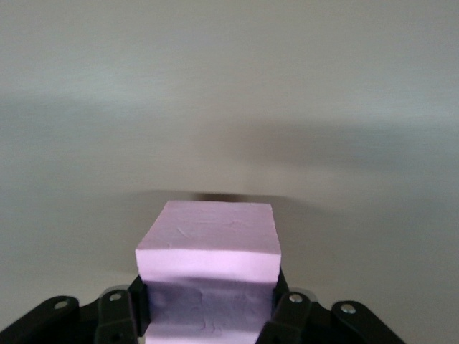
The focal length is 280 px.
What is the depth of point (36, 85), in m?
0.20
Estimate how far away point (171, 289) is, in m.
0.12
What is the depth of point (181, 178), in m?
0.20
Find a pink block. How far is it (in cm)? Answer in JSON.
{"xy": [208, 256], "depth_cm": 11.7}
